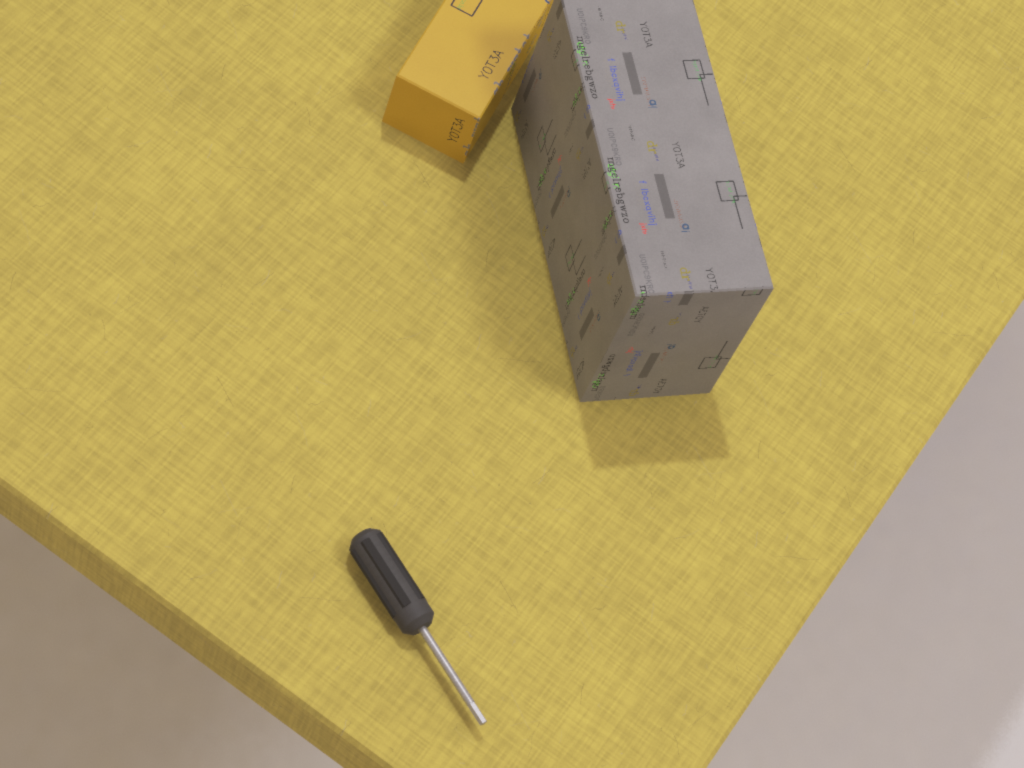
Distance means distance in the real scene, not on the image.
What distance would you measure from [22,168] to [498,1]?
24.0 cm

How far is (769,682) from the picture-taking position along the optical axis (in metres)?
1.82

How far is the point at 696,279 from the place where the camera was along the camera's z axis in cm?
107.9

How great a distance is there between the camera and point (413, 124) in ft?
3.91

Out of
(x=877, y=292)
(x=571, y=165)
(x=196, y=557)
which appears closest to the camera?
(x=196, y=557)

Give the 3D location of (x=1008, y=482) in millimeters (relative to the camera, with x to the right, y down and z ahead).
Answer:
(387, 77, 1952)

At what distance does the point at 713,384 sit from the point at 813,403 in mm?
53

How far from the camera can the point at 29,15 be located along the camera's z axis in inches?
46.62

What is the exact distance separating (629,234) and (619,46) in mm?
101

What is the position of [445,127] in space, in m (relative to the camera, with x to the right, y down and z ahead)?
(-0.031, -0.121, 1.183)

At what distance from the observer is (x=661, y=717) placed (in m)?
1.08

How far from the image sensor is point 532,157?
46.99 inches

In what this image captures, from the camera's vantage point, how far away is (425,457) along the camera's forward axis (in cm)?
111.8

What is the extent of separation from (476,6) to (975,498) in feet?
2.86

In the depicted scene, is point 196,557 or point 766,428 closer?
point 196,557

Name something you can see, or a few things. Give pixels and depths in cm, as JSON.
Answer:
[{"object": "box", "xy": [638, 198], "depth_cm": 109.3}]

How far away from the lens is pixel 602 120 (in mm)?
1109
